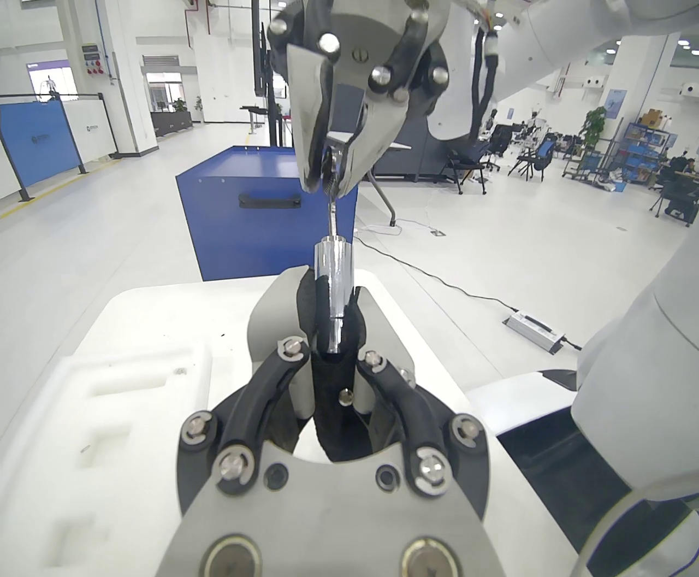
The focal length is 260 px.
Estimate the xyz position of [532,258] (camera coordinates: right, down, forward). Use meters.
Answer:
(1.756, -0.305, 2.248)

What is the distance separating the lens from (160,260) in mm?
1836

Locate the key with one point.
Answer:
[330,215]

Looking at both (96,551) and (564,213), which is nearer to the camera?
(96,551)

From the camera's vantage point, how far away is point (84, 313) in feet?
4.416

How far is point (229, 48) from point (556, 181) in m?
7.730

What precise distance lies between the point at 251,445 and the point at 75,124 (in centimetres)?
598.8

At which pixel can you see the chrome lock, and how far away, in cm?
[333, 272], 11.3 cm

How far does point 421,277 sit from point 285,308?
1.907 meters

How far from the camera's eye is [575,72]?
487.2cm

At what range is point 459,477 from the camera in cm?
6.0

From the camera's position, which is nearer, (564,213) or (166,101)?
(564,213)

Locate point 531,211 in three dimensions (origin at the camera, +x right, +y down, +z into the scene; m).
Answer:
(2.630, -1.089, 3.381)

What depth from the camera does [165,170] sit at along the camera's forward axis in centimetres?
415.8

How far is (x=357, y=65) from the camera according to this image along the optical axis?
12.9 centimetres

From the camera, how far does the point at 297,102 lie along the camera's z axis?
0.105 m

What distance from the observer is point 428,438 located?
65 mm

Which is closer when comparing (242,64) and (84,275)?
(84,275)

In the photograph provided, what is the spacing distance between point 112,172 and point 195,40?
152.44 inches
